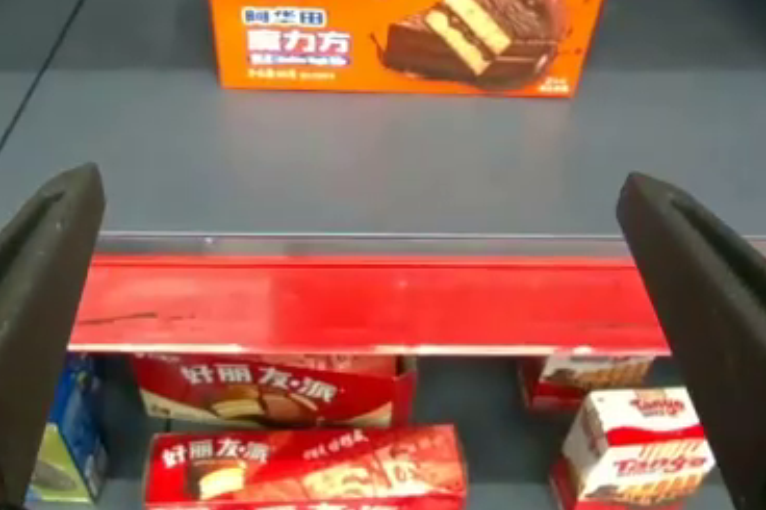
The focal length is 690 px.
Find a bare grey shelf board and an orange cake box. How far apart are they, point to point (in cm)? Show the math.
Bare grey shelf board: at (384, 169), depth: about 29.9 cm
Orange cake box: at (304, 494), depth: about 49.2 cm
Offset across the image: about 22.5 cm
Depth offset = 49.2 - 29.9 = 19.3 cm
Total distance = sqrt(offset across the image^2 + depth offset^2) = sqrt(22.5^2 + 19.3^2) = 29.6 cm
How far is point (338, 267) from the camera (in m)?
0.267
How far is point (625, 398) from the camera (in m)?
0.524
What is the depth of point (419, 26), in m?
0.318
